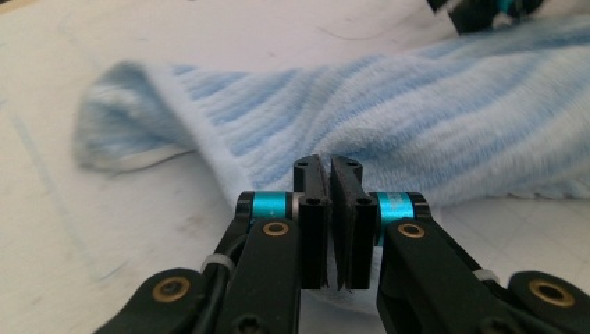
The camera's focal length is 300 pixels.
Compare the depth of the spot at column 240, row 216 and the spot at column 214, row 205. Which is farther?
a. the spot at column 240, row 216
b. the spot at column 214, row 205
b
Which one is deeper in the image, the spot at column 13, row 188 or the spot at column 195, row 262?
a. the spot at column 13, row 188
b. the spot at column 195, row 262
a
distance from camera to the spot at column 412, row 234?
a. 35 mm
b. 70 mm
b
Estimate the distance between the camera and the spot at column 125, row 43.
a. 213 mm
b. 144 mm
a
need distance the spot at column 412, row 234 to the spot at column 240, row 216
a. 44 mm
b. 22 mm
a
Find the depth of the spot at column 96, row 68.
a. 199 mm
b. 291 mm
a
